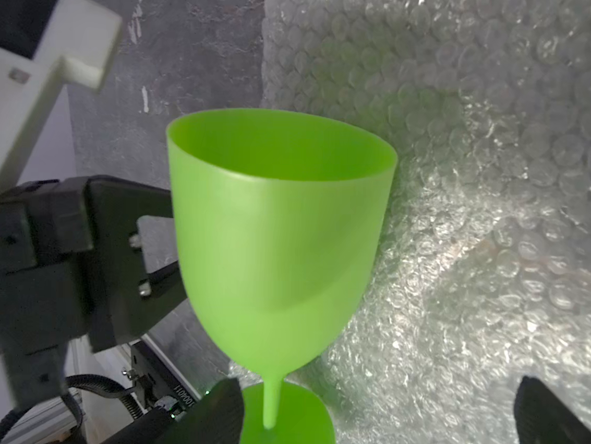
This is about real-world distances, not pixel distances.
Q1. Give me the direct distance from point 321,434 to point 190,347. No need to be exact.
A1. Looks like 0.19 metres.

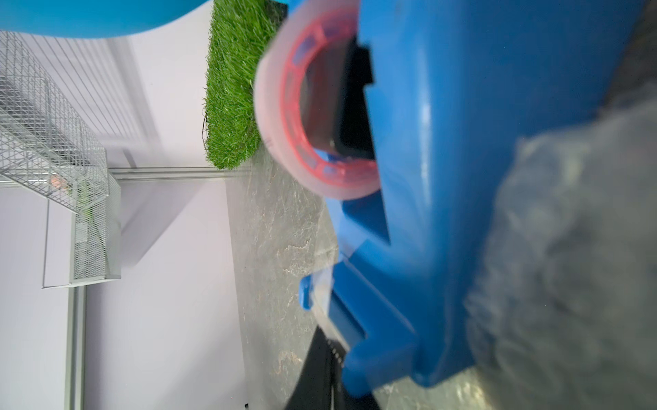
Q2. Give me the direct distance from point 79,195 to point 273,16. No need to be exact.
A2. Looks like 0.70 metres.

